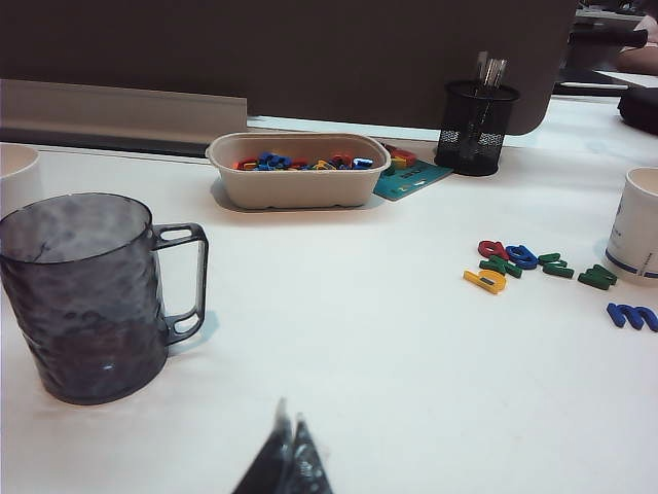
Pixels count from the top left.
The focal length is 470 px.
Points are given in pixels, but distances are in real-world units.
Tell me the distance between point (x=575, y=126) and point (x=593, y=175). 238 mm
Answer this for the image: point (x=421, y=290) closer to the camera than point (x=593, y=175)? Yes or no? Yes
Along the viewing direction, how far away is point (x=432, y=122)? 676 mm
Distance from point (x=580, y=259) to point (x=432, y=122)? 318 mm
Between point (x=503, y=121) and point (x=421, y=290), how far is it? 302 mm
Looking at this photo, what's the depth of point (x=503, y=121)? 573 mm
What's the depth of point (x=580, y=259) in this frame? 436 mm
Estimate depth: point (x=107, y=398). 266 mm
